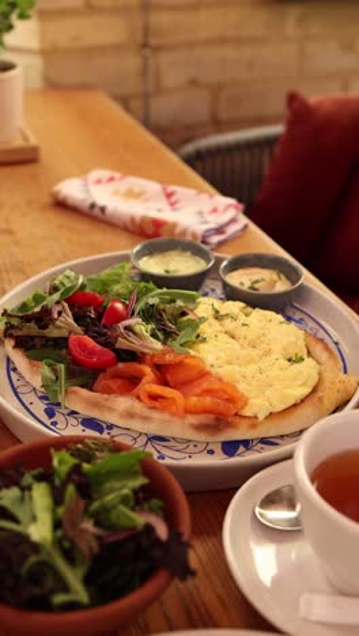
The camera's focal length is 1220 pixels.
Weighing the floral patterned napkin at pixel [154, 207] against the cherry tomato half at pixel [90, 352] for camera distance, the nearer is the cherry tomato half.
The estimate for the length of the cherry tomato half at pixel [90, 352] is 3.6 centimeters.
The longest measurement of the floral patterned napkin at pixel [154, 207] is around 18.8 centimeters.
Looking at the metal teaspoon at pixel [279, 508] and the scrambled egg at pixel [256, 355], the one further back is the scrambled egg.
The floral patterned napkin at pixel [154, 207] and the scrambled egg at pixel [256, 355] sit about 32.9 centimeters from each other.
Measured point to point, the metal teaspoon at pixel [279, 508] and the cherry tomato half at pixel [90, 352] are 18.3 centimeters apart.
